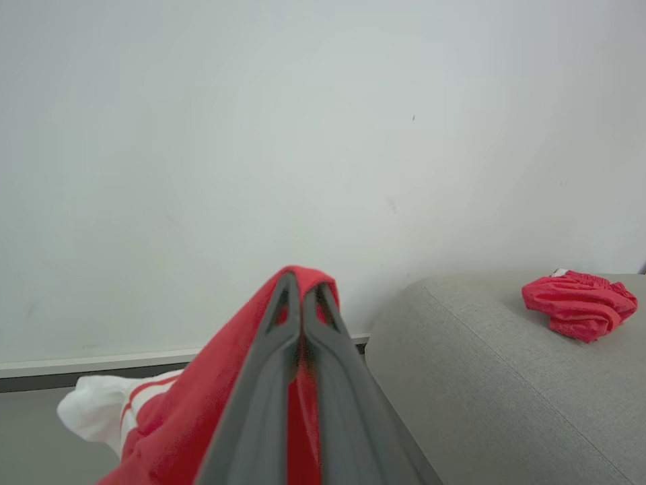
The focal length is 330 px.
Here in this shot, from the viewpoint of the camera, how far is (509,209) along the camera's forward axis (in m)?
0.887

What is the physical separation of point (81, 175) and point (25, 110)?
10.1 cm

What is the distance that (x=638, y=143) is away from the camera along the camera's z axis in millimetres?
996

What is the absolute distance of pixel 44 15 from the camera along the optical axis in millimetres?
356

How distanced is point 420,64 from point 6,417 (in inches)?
37.72

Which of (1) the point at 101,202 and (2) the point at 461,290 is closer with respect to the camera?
(1) the point at 101,202

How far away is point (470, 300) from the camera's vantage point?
2.005ft

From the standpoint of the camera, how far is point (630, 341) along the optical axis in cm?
56.0

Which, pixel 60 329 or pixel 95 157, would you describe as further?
pixel 60 329

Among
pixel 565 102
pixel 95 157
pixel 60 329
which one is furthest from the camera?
pixel 565 102

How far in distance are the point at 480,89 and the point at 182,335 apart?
775 millimetres

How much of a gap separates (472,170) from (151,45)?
0.670m

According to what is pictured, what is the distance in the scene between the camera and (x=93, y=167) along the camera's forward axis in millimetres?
448

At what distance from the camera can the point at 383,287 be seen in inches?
32.95

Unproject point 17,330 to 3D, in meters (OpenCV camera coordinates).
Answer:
(-0.522, 0.150, 0.499)

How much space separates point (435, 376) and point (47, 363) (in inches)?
27.54

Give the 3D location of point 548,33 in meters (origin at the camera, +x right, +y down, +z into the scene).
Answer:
(0.441, -0.409, 0.677)

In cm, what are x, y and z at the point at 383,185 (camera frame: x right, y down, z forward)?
(12.2, -11.5, 68.8)

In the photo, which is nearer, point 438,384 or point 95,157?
point 95,157

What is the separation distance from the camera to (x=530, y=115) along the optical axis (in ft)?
2.499

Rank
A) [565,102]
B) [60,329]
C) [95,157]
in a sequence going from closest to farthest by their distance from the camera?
[95,157] → [60,329] → [565,102]

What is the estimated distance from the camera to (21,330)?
1.648 feet

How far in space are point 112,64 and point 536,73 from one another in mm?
783
